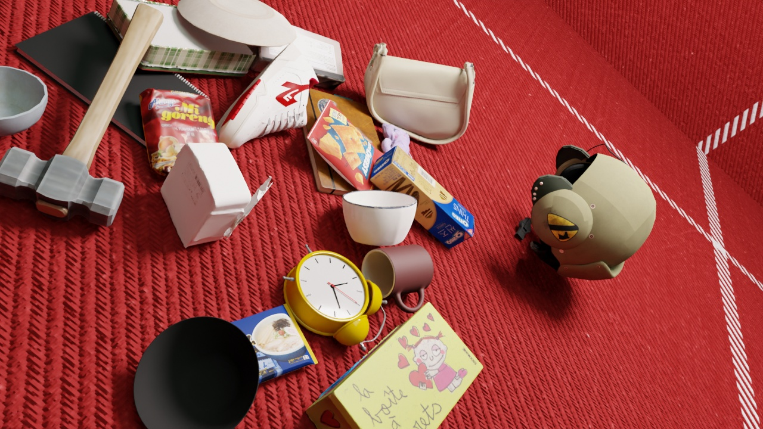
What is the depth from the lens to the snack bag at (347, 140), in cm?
92.1
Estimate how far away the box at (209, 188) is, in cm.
70.3
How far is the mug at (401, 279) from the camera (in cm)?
81.3
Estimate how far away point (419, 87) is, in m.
1.025
